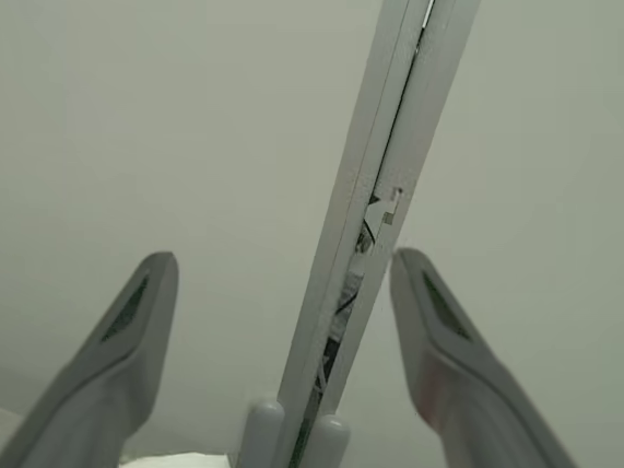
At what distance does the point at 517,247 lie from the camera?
1.473 feet

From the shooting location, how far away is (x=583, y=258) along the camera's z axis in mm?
443

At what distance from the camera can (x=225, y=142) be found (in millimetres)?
457

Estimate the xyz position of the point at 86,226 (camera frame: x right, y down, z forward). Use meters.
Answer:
(-0.214, -0.006, 0.508)

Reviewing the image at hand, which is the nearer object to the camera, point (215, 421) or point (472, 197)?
point (472, 197)

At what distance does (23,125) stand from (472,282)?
0.425m

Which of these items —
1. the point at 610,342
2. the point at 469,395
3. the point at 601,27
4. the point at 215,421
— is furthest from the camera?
the point at 215,421

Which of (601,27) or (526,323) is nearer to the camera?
(601,27)

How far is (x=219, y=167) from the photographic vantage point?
1.530 ft

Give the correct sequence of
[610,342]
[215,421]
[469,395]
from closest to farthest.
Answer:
[469,395] < [610,342] < [215,421]

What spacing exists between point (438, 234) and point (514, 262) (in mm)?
63

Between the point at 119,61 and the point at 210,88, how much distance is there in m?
0.084

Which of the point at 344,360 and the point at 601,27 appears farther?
the point at 344,360

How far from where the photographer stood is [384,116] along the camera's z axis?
43.2cm

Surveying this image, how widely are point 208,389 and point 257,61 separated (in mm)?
325

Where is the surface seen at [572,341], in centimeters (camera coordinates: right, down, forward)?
(21.3, 8.7, 47.0)

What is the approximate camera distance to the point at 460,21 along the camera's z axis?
39.0 centimetres

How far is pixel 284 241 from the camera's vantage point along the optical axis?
483 mm

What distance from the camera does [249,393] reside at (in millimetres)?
549

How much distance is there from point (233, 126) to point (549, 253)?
0.274 meters

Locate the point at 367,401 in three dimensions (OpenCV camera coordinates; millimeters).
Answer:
(51, 156, 532)

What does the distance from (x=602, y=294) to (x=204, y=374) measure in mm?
361

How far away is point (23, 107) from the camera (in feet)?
1.555
